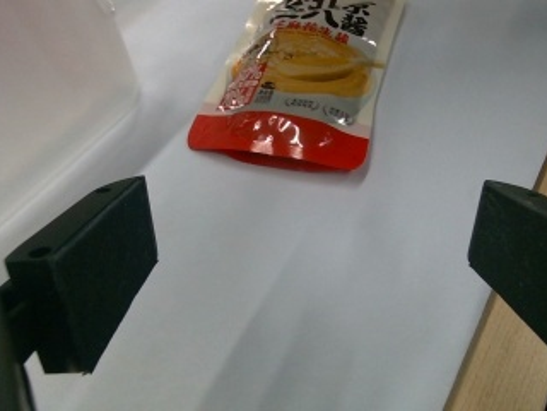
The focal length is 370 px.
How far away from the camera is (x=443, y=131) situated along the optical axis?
185mm

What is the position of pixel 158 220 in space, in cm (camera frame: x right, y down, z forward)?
(-5.4, 0.7, 17.7)

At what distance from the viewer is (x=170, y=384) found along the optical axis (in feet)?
0.449

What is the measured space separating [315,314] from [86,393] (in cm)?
9.0

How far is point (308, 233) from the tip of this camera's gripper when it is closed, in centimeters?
5.3

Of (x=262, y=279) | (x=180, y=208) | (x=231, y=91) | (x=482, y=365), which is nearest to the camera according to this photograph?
(x=482, y=365)

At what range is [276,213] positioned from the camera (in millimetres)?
171

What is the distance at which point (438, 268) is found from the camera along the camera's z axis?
148mm

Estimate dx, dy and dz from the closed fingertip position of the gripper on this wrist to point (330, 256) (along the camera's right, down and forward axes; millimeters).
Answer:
(10, 19, 45)

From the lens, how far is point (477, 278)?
5.65 inches

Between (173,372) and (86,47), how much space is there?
0.149 m

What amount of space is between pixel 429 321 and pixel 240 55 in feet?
0.578

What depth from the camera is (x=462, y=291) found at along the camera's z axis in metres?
0.141

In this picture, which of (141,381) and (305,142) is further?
(305,142)

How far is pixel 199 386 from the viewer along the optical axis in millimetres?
135

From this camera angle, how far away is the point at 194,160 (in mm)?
194

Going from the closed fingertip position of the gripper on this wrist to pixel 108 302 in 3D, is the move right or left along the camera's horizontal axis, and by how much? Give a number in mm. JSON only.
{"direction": "left", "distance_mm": 48}

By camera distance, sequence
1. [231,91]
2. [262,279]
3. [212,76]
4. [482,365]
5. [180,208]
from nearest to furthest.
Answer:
[482,365], [262,279], [180,208], [231,91], [212,76]

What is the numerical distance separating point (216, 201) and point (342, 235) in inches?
2.44

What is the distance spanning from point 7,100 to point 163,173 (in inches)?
2.74

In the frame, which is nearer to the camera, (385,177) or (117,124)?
(385,177)

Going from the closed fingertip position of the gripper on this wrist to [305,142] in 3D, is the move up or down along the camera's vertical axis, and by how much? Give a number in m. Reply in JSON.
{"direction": "up", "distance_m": 0.031}

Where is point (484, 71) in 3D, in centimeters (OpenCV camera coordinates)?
(12.0, -7.6, 20.6)

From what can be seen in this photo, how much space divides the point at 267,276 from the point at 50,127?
12.5 cm

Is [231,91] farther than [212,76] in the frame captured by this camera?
No

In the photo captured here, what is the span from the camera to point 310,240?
6.36 inches

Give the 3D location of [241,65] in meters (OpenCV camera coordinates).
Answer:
(-0.018, -0.079, 0.212)
